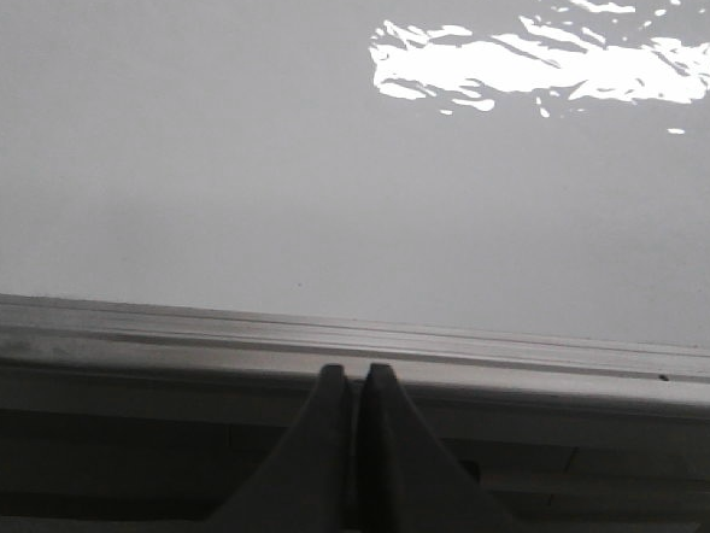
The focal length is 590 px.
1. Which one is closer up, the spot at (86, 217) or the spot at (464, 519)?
the spot at (464, 519)
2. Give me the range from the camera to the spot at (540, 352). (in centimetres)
about 18.5 cm
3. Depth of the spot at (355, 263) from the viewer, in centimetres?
about 18.5 cm
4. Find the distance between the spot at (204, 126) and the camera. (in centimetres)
about 18.6 cm
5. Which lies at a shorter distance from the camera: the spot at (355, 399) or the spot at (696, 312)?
the spot at (355, 399)
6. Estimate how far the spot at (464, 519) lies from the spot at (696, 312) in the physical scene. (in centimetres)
about 15.2 cm
